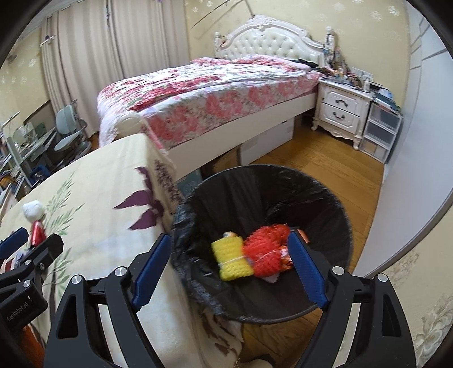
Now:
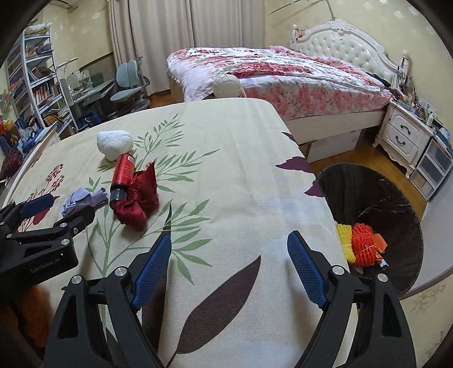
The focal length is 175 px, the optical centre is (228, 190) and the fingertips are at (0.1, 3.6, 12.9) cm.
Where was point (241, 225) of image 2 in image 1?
[83, 263]
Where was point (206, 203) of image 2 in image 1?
[70, 249]
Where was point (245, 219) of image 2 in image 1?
[86, 258]
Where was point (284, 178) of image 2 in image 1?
[116, 218]
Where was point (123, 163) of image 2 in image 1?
[35, 229]
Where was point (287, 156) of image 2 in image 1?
[128, 193]
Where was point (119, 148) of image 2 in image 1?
[35, 216]
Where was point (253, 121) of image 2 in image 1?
[117, 164]
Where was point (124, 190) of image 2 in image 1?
[35, 248]
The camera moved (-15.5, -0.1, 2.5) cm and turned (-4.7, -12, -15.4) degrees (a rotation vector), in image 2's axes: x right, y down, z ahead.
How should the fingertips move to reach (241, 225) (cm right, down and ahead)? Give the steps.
In image 1: (83, 263)
Lens distortion: too large to triangulate
Depth ≈ 14.1 cm
Right of the camera = (x - centre x) * depth / focal length = (241 - 228) * 14.1 / 175 = 1.0 cm
Down from the camera = (y - centre y) * depth / focal length = (225 - 190) * 14.1 / 175 = 2.8 cm
From the fingertips = (right, down, depth) - fingertips = (1.0, 2.8, 14.1) - (0.1, 3.6, 12.9) = (0.9, -0.8, 1.2) cm
Between the fingers? maybe
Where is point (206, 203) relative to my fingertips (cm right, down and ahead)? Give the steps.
In image 1: (70, 249)
Lens distortion: too large to triangulate
Depth ≈ 15.5 cm
Right of the camera = (x - centre x) * depth / focal length = (206 - 228) * 15.5 / 175 = -1.9 cm
Down from the camera = (y - centre y) * depth / focal length = (203 - 190) * 15.5 / 175 = 1.2 cm
From the fingertips = (right, down, depth) - fingertips = (-1.9, 1.2, 15.5) - (0.1, 3.6, 12.9) = (-2.0, -2.4, 2.6) cm
Between the fingers? no
